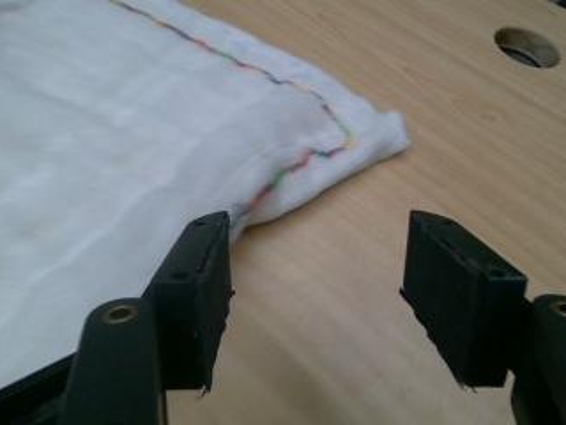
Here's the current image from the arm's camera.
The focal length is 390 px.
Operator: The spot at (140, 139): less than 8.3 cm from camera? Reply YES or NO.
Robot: NO.
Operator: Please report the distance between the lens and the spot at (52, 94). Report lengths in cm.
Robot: 19.7 cm.
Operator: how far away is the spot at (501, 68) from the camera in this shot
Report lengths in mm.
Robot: 262 mm.
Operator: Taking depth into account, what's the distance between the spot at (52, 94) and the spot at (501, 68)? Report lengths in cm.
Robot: 28.0 cm.
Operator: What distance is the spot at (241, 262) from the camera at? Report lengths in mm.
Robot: 161 mm.
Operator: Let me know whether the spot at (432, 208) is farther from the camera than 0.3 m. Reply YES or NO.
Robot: NO.
